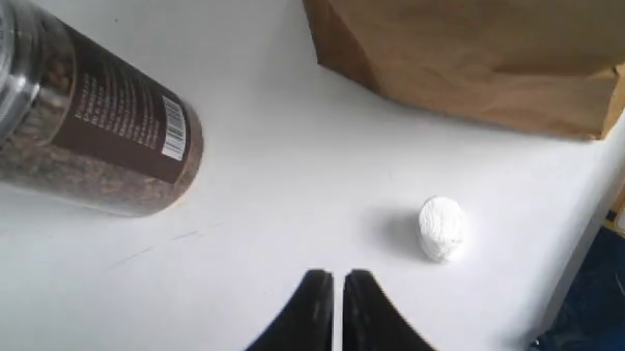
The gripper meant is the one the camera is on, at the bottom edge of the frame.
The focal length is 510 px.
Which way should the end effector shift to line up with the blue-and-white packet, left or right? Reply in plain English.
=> For alignment with the blue-and-white packet, the direction of travel is right.
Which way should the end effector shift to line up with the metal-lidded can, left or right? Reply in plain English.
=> For alignment with the metal-lidded can, the direction of travel is left.
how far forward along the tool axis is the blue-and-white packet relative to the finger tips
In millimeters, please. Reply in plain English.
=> The blue-and-white packet lies ahead of the gripper tips, along the gripper axis, by 56 millimetres.
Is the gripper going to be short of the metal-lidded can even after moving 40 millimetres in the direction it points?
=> Yes.
